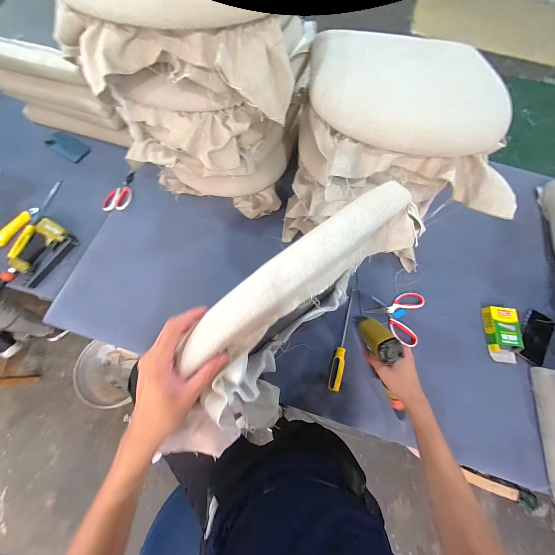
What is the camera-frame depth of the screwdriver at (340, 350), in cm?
69.4
